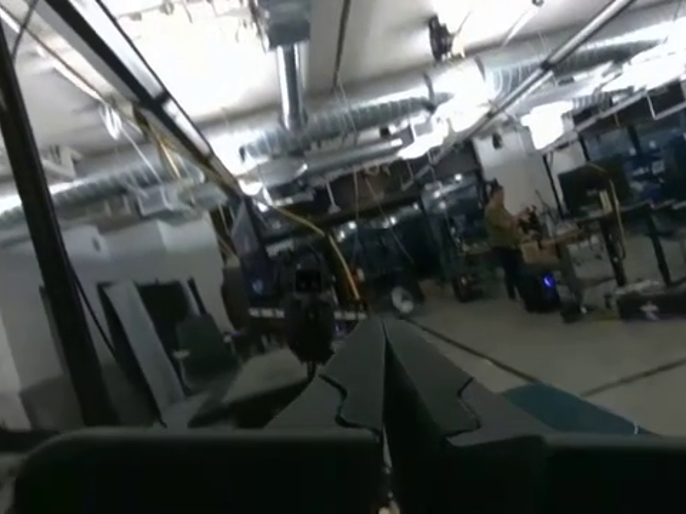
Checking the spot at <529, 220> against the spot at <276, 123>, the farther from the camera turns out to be the spot at <529, 220>.
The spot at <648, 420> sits 241 cm from the camera.
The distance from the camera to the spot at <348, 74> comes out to 442 cm.
